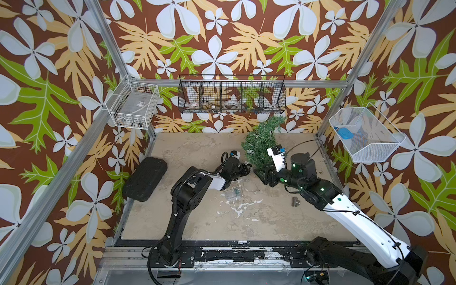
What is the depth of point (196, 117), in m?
1.162
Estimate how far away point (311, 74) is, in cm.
93.4
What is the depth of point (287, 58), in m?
0.864
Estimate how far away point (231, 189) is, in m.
0.964
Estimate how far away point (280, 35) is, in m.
0.791
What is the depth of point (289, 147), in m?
1.171
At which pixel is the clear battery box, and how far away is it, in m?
(235, 194), 0.943 m
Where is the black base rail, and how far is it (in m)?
(162, 254), 0.654 m
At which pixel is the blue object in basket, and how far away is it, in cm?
(345, 134), 86.7 cm
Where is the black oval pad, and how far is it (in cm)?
(141, 183), 91.8 cm
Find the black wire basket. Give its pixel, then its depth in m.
(201, 93), 0.981 m
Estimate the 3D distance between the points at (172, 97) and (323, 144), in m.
1.067
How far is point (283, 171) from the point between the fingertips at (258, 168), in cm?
12.2
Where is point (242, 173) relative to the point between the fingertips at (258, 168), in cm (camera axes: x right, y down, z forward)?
-4.8, 5.0, 20.1
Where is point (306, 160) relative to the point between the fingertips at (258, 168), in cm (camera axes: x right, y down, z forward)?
11.2, -4.0, -18.8
